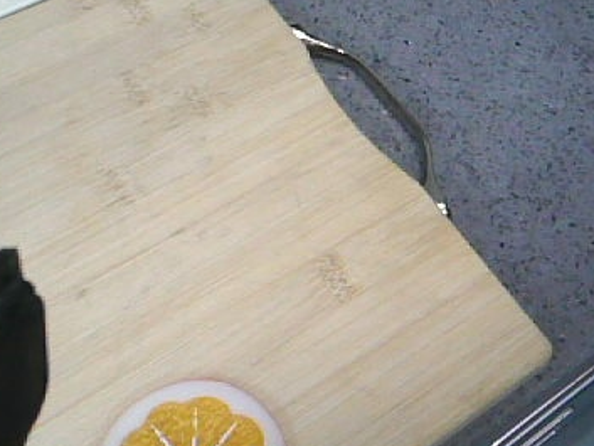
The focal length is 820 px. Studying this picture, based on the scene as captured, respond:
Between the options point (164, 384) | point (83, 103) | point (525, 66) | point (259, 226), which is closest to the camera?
point (164, 384)

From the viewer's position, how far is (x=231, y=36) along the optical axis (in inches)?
13.63

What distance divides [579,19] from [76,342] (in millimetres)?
255

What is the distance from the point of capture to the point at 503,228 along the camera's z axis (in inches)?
12.49

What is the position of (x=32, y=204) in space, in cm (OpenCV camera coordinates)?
(-9.6, -0.7, 30.9)

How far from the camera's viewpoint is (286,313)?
0.942 ft

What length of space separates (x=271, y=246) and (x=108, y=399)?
0.073 metres

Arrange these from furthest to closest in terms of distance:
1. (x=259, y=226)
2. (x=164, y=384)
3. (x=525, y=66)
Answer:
(x=525, y=66) > (x=259, y=226) > (x=164, y=384)

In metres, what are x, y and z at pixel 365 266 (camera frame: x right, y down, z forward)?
(0.025, 0.015, 0.295)

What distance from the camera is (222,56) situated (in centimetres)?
34.1

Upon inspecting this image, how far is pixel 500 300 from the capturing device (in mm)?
287

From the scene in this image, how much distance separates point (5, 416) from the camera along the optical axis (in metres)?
0.096

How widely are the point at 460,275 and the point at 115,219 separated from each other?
12.6cm

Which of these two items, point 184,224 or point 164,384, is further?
point 184,224

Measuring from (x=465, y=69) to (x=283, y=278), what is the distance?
0.131 m

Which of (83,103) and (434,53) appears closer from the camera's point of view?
(83,103)

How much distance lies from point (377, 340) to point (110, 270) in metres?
0.096

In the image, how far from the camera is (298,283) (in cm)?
29.2

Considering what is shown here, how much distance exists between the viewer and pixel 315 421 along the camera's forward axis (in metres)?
0.270

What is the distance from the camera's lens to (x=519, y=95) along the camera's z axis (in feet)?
1.138

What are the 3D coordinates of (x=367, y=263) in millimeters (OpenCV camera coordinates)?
(25, 14, 295)

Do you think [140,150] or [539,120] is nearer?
[140,150]

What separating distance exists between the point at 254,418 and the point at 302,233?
0.067 m
